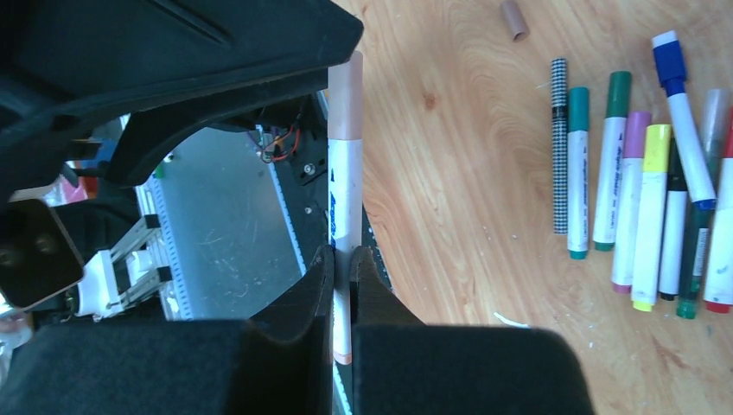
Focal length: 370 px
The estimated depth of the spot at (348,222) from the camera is 5.3 inches.
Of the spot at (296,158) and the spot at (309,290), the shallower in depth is the spot at (309,290).
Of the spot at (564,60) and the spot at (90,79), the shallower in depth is the spot at (90,79).
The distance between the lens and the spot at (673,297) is 9.3 inches.
